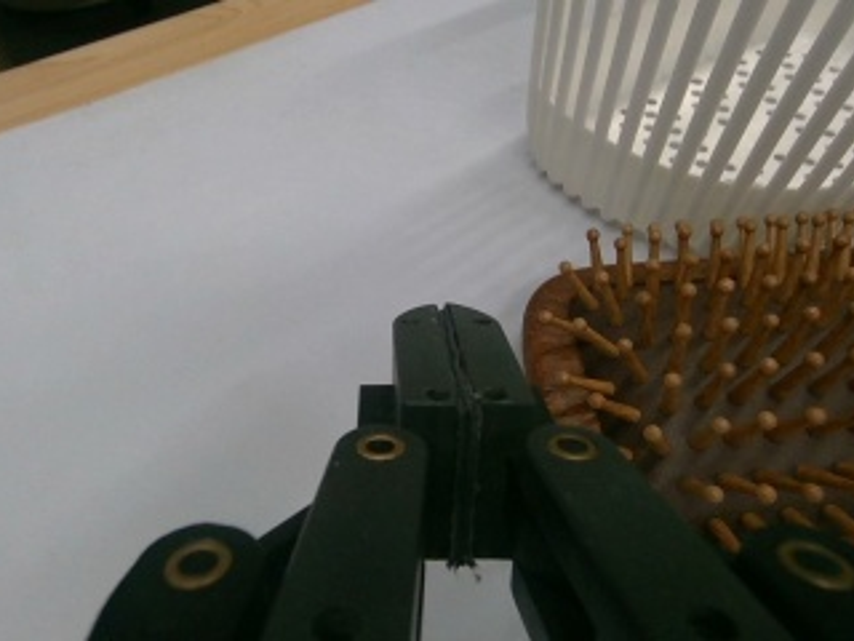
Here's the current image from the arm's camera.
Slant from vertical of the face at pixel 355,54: 90°
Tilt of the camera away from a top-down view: 36°
